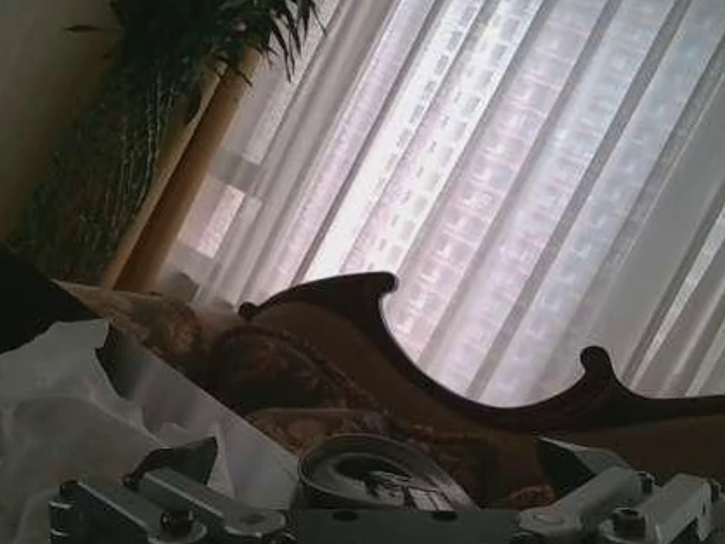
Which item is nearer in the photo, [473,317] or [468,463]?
[468,463]

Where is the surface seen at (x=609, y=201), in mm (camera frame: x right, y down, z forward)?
(782, -221, 2168)

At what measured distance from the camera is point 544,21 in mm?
2335

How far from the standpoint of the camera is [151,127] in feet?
7.147

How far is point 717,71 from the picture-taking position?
6.936 ft

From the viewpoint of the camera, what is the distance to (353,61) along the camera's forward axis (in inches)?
102.00

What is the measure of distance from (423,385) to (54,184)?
6.456ft

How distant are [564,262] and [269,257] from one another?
3.559 feet

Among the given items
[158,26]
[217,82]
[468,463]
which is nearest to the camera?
[468,463]

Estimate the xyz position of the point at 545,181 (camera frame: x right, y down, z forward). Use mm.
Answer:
(601, -297, 2250)

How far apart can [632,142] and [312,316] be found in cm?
118.2

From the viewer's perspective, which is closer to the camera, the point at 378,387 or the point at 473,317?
the point at 378,387

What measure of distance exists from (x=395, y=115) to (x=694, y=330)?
1231mm

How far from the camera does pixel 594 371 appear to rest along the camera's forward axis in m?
1.562

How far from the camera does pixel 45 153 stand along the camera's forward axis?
2.768 meters

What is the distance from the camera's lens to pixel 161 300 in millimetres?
1576

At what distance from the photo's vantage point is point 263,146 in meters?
2.688

